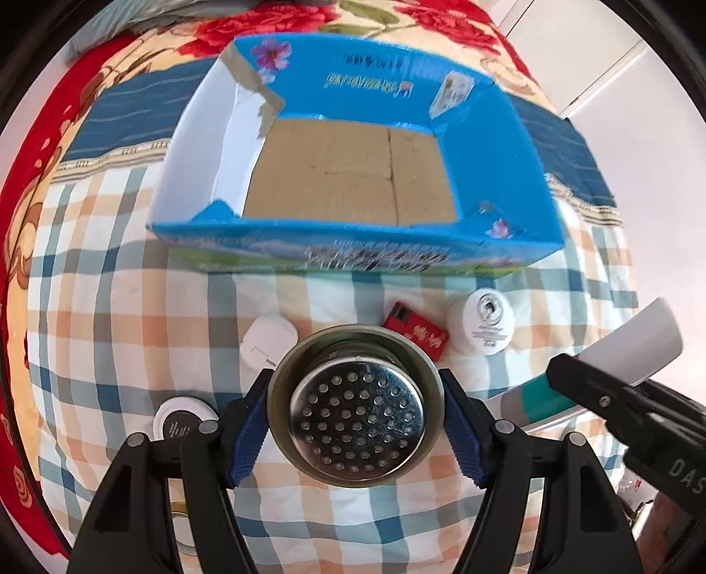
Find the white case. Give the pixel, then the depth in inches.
x=265, y=340, 9 inches
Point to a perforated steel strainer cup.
x=355, y=409
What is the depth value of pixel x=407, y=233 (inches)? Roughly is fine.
7
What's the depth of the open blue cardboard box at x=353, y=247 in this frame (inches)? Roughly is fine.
8
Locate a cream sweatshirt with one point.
not in this picture
